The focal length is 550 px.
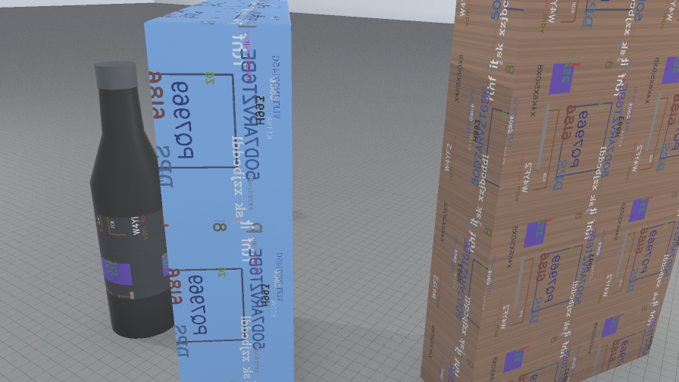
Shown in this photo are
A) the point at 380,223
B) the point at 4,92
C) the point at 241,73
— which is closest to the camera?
the point at 241,73

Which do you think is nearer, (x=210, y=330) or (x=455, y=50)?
(x=210, y=330)

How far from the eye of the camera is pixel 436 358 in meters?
0.414

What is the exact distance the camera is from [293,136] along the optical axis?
1.088 m

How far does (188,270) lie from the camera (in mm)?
254

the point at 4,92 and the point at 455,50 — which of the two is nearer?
the point at 455,50

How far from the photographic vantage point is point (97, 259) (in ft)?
1.992

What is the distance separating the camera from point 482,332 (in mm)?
364

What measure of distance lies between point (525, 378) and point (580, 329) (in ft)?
0.188

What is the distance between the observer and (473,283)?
36.1cm

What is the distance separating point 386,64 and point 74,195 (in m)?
1.429

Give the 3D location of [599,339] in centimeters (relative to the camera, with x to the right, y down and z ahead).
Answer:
(20.4, 11.6, 43.2)

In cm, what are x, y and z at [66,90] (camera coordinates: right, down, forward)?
(-71.4, -26.3, 144.0)

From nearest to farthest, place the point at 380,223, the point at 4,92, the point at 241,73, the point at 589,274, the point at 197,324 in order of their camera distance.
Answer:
the point at 241,73
the point at 197,324
the point at 589,274
the point at 380,223
the point at 4,92

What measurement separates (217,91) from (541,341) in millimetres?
301

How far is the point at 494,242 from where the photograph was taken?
0.340 meters

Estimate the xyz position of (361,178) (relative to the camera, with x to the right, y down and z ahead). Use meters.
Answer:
(0.034, -0.020, 0.870)

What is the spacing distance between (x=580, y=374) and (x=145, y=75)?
5.070 ft

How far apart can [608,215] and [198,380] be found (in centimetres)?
28.9

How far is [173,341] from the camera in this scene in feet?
1.563

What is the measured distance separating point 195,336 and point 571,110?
0.249 m

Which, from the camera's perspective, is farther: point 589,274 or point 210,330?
point 589,274

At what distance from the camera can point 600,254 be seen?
394 mm
